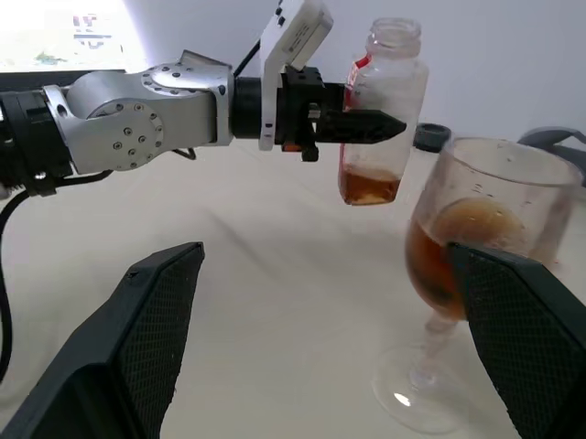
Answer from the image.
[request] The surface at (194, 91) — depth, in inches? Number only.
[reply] 10.1
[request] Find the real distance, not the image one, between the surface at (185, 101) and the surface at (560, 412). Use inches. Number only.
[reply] 9.9
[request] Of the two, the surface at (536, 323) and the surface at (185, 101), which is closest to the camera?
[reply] surface at (536, 323)
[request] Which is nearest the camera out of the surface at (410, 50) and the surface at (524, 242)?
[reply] surface at (524, 242)
